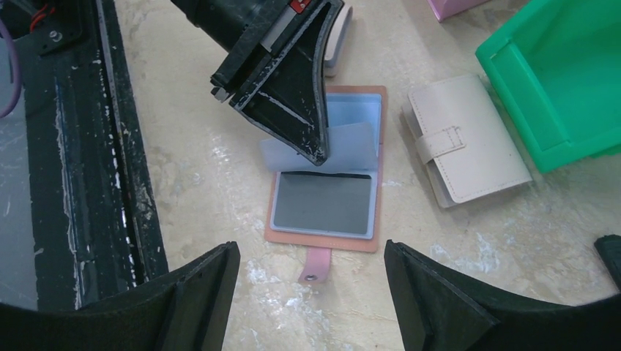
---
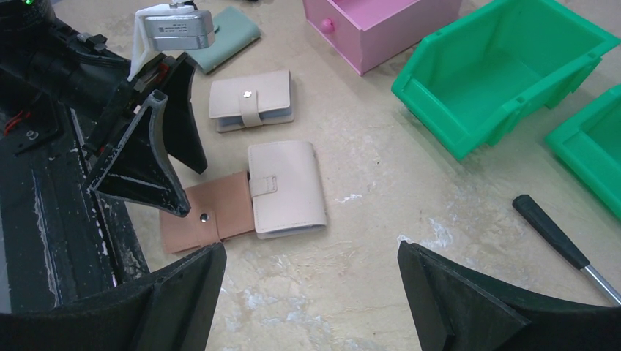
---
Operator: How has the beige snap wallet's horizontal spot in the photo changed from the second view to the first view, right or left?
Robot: right
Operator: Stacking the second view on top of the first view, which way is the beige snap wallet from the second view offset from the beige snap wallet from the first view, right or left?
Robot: left
